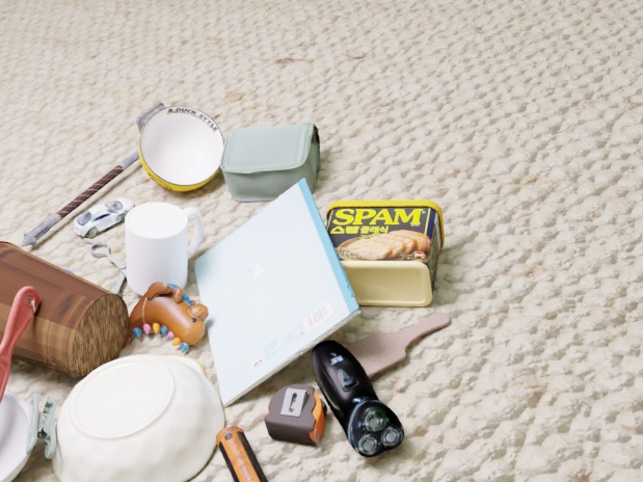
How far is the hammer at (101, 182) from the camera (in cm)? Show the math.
Edges: (164, 106), (28, 246)
Real span across the line of sight: about 27.9 cm
Span in pixels = sqrt((164 - 28)^2 + (246 - 106)^2) = 195 px
Focal length: about 950 px
Depth = focal length * real span / span in pixels = 950 * 27.9 / 195 = 135.9 cm
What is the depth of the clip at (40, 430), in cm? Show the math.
Edges: (47, 397), (46, 458)
Real span across the line of sight: about 6.3 cm
Span in pixels = sqrt((47 - 46)^2 + (458 - 397)^2) = 61 px
Depth = focal length * real span / span in pixels = 950 * 6.3 / 61 = 98.1 cm
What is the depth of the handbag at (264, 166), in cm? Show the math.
Edges: (220, 162), (319, 162)
Real span across the line of sight: about 13.2 cm
Span in pixels = 319 - 220 = 99 px
Depth = focal length * real span / span in pixels = 950 * 13.2 / 99 = 126.7 cm
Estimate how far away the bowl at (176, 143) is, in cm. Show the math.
Edges: (138, 148), (224, 148)
Real span across the line of sight: about 12.0 cm
Span in pixels = 224 - 138 = 86 px
Depth = focal length * real span / span in pixels = 950 * 12.0 / 86 = 132.6 cm
